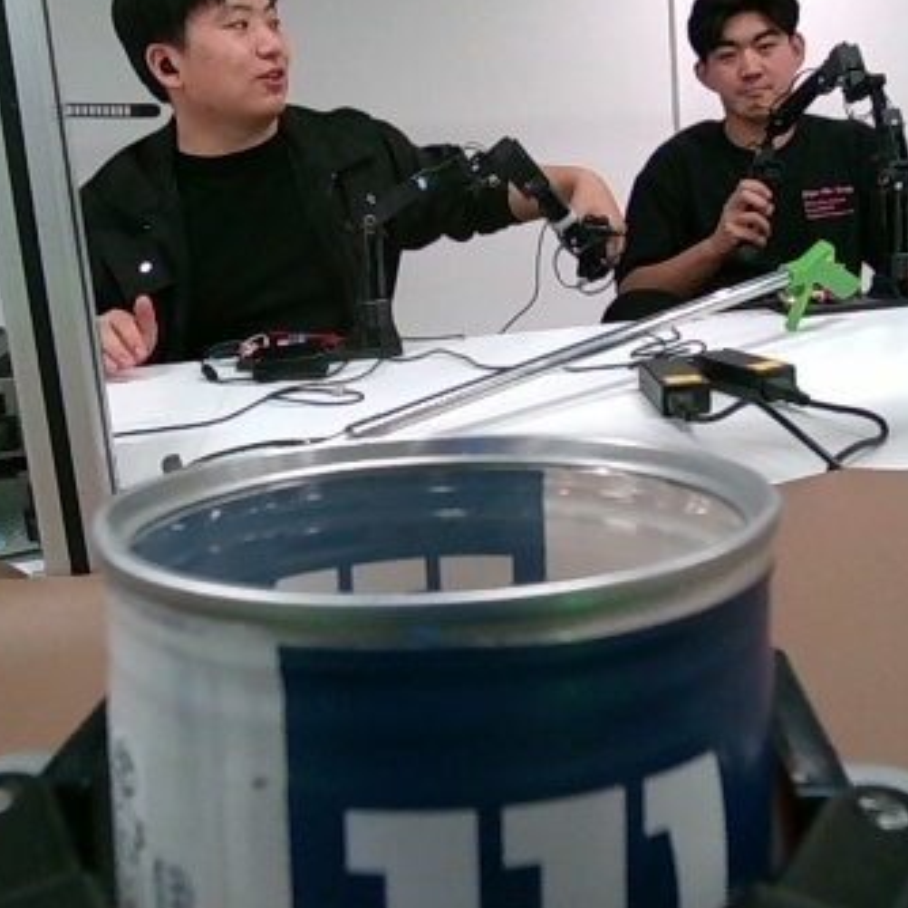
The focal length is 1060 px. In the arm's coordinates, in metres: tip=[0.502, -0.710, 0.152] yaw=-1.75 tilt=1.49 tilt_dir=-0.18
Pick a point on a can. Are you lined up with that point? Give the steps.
Can: at (439, 686)
Going straight down, the gripper lands at: (469, 730)
Error right in the picture ~ 0.004 m
Error up in the picture ~ -0.064 m (measured in the arm's xy plane; from this camera angle, the point appears above the landing spot)
Picture right, in the arm's axes = (cos(yaw), sin(yaw)) = (cos(-1.75), sin(-1.75)) = (-0.178, -0.984)
Picture up, in the arm's axes = (-sin(yaw), cos(yaw)) = (0.984, -0.178)
Move = error right * picture right + error up * picture up = 0.004 * (-0.178, -0.984) + (-0.064) * (0.984, -0.178) = (-0.064, 0.007) m
New position = tip + move = (0.502, -0.710) + (-0.064, 0.007) = (0.438, -0.703) m
Length of the move = sqrt((-0.064)**2 + 0.007**2) = 0.064 m
Lined up (within 0.02 m)? 0.064 >= 0.02, so no
